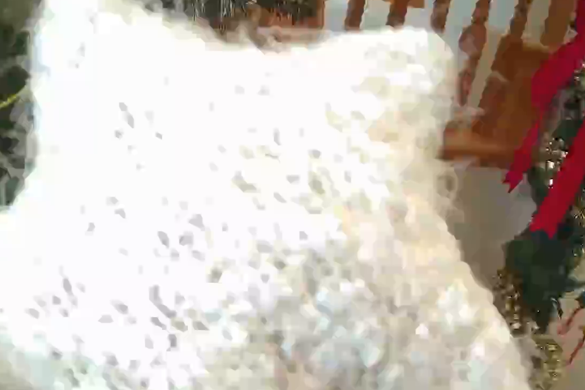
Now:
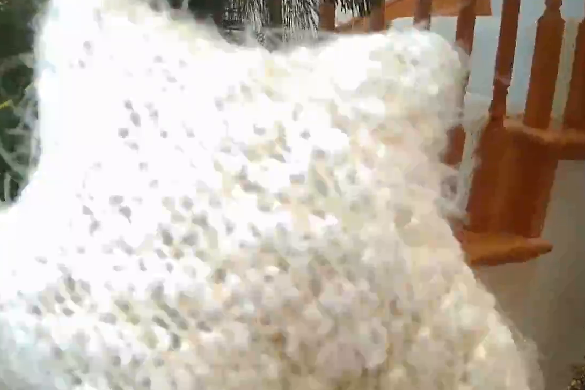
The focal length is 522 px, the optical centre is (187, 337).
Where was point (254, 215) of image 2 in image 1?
moved
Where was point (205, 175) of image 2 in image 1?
moved
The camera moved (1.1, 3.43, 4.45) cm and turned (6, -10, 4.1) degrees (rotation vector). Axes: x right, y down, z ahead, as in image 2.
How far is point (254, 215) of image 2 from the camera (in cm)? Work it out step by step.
Match in image 1: it moved, so can't triangulate
Depth by eye ≈ 7.6 cm
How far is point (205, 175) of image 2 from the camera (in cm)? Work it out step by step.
Match in image 1: it moved, so can't triangulate
Depth by eye ≈ 7.7 cm
